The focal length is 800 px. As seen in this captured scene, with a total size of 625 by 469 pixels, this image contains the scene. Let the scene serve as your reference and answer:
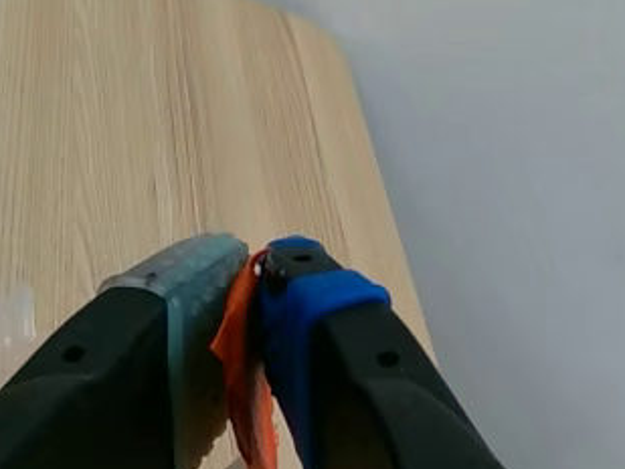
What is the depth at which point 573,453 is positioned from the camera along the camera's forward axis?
1144 mm

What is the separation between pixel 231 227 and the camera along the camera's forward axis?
2.126 feet

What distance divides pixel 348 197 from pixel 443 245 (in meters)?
0.303

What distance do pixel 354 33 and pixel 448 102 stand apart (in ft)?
0.439

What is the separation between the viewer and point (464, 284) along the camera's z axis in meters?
1.050

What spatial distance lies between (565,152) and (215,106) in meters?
0.420

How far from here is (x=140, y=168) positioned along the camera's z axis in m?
0.630

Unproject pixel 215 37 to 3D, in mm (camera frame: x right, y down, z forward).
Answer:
(-96, -195, 792)

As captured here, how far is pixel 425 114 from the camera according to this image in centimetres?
94.0

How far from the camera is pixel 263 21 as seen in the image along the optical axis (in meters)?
0.859

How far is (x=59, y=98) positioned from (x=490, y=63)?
1.572ft

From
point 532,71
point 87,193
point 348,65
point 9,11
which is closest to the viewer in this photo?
point 87,193

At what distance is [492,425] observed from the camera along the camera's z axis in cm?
116.8

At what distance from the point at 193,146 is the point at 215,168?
27 mm

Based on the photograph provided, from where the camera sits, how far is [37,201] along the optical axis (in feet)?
1.820

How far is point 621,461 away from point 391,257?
2.017ft

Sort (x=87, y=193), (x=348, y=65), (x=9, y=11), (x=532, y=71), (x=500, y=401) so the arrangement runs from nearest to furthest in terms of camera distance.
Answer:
1. (x=87, y=193)
2. (x=9, y=11)
3. (x=532, y=71)
4. (x=348, y=65)
5. (x=500, y=401)

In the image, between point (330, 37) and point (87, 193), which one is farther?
point (330, 37)

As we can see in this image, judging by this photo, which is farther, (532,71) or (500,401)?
(500,401)

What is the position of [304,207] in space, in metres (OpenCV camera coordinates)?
(-0.007, -0.024, 0.714)

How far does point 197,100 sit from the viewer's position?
2.351ft

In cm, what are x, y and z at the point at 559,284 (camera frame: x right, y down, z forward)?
(31.5, 6.3, 100.1)
